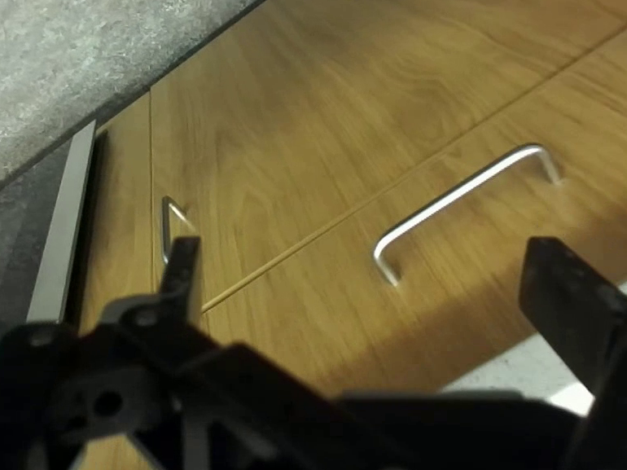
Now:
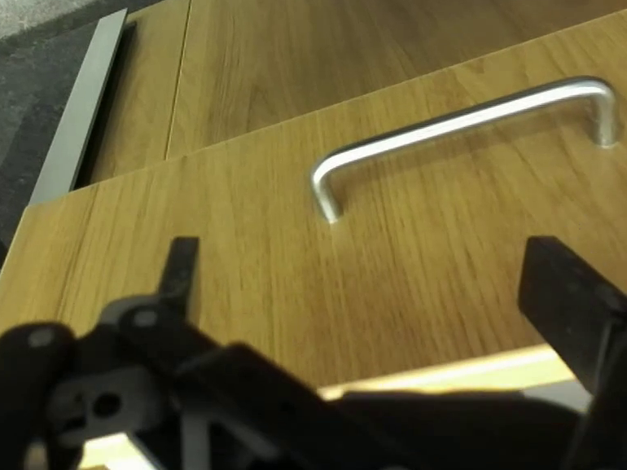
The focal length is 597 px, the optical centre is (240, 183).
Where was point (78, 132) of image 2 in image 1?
[69, 219]
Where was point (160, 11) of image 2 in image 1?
[125, 115]
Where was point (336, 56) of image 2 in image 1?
[282, 86]
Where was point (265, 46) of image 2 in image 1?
[220, 103]
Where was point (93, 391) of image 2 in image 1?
on the gripper
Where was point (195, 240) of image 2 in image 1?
on the gripper
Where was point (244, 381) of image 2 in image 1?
on the gripper
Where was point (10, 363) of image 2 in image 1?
on the gripper
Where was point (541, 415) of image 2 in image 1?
on the gripper
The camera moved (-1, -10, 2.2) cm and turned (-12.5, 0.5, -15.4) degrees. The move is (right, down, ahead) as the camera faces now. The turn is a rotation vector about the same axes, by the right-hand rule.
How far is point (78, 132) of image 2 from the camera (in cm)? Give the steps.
Match in image 1: (69, 219)
Lens distortion: small
Without the rotation = (69, 219) rotated by (12.5, -0.5, 15.4) degrees = (74, 41)
Parallax in y = 41 - 132 = -91 px
Pixels from centre = 41 - 183 = -142 px
Depth = (focal length × move down - pixels from centre × move ahead) / parallax = (597 × (-10) - (-142) × 2.2) / (-91) = (-5970 - (-312.4)) / (-91) = -5657.6 / (-91) = 62.2 cm
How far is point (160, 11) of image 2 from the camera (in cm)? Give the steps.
Match in image 1: (125, 115)
Lens distortion: small
Without the rotation = (125, 115) rotated by (12.5, -0.5, 15.4) degrees = (155, -52)
Parallax in y = -52 - 11 = -63 px
Pixels from centre = -52 - 183 = -235 px
Depth = (focal length × move down - pixels from centre × move ahead) / parallax = (597 × (-10) - (-235) × 2.2) / (-63) = (-5970 - (-517)) / (-63) = -5453 / (-63) = 86.6 cm
